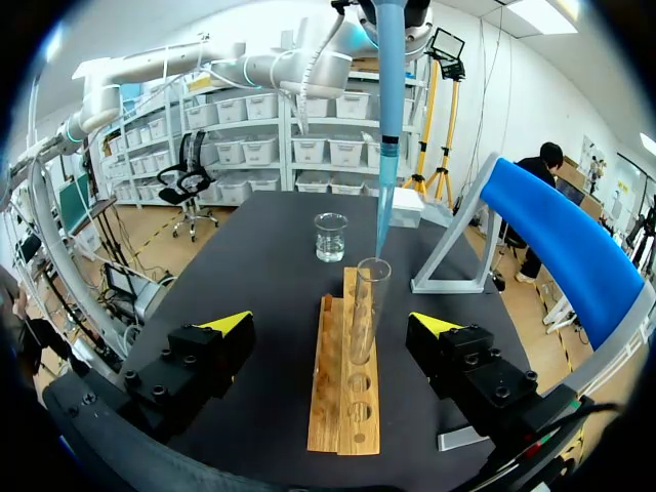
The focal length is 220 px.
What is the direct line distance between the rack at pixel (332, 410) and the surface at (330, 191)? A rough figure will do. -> 201 centimeters
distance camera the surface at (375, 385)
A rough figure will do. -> 17 centimeters
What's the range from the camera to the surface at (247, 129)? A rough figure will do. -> 205 centimeters
